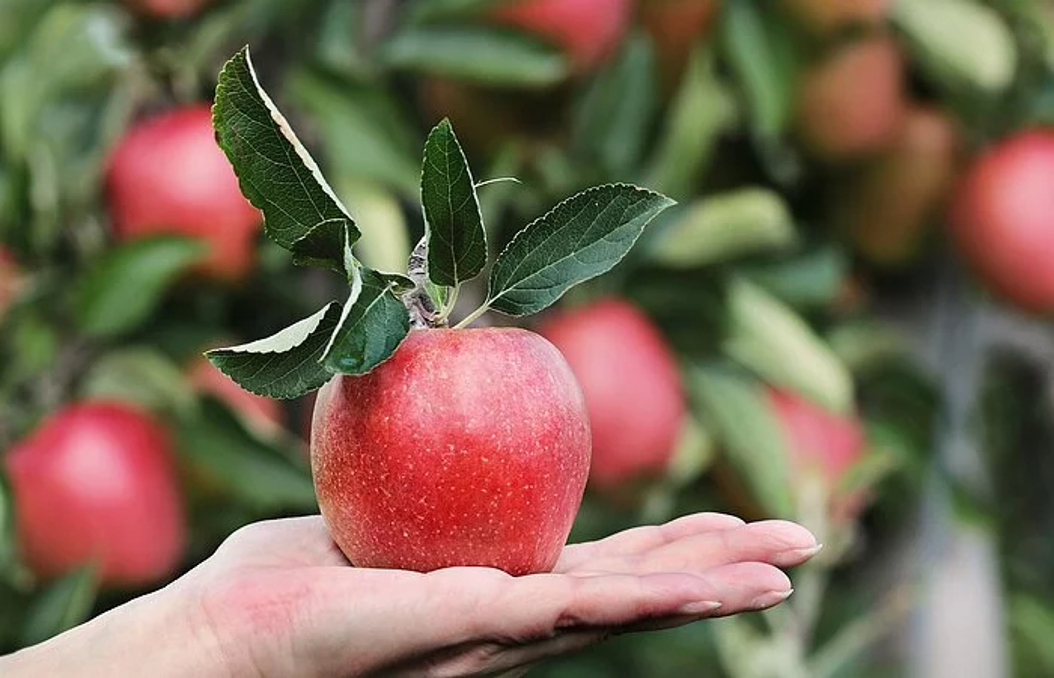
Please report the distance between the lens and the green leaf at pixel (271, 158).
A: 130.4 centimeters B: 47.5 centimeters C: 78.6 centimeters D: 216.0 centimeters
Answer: C: 78.6 centimeters
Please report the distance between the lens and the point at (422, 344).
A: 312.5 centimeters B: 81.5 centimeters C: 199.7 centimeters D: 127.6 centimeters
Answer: B: 81.5 centimeters
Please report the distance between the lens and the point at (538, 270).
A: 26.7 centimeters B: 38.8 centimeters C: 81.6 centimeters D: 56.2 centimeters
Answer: C: 81.6 centimeters
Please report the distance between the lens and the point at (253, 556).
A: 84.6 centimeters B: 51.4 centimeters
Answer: A: 84.6 centimeters
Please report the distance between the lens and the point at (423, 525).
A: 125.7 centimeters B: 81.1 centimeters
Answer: B: 81.1 centimeters
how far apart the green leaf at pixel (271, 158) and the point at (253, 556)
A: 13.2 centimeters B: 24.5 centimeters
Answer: A: 13.2 centimeters
